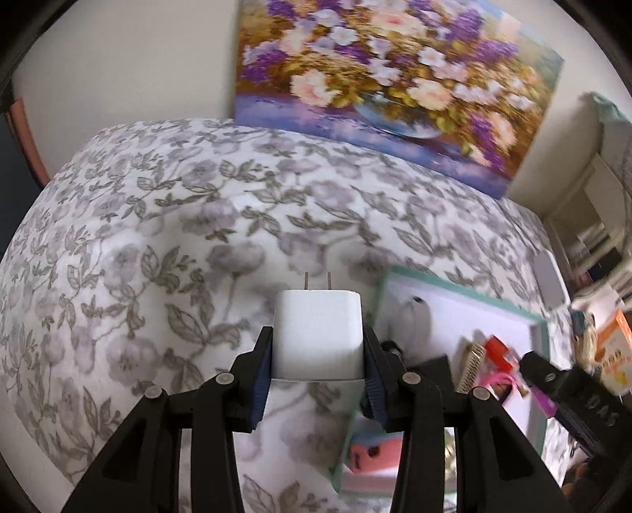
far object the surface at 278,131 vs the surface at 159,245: surface at 278,131
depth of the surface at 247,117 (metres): 0.395
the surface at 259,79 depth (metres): 0.333
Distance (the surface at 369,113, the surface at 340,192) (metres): 0.189
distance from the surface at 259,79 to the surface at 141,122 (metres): 0.359
